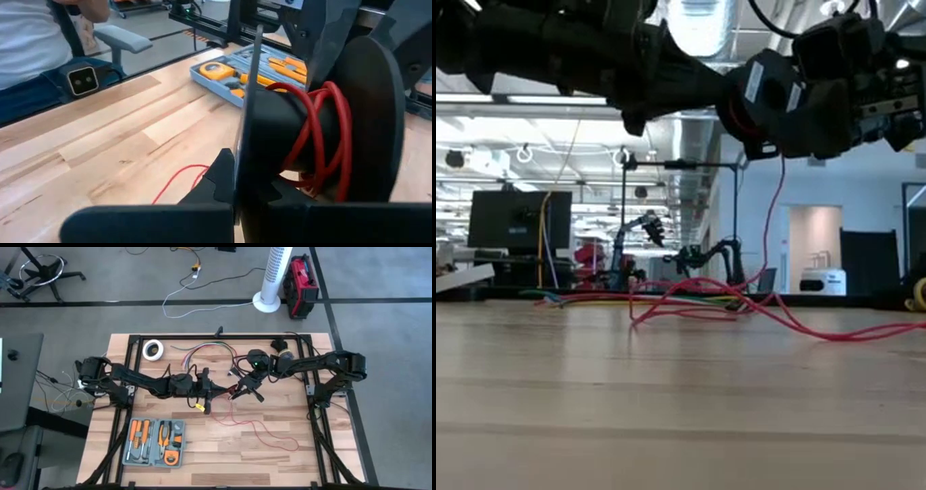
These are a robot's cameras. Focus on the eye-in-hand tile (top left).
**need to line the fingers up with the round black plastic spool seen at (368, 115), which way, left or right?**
Should be right.

